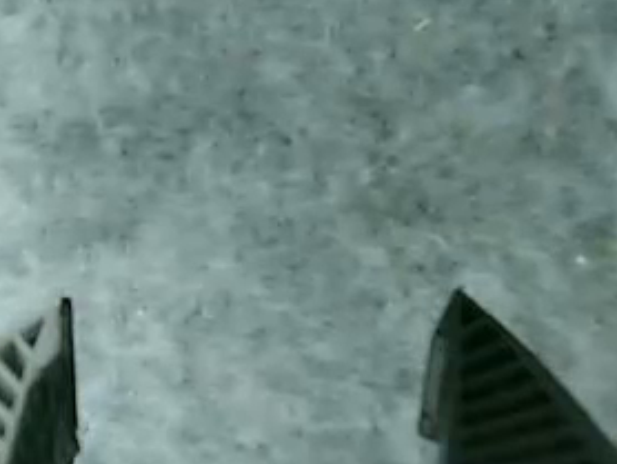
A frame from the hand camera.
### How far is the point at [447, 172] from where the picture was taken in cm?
Around 15.4 centimeters

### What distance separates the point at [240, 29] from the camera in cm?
Around 14.6 centimeters

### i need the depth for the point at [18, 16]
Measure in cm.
Around 14.1 centimeters

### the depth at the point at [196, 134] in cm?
Around 14.8 centimeters

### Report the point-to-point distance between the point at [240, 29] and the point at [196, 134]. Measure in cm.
Around 1.7 centimeters

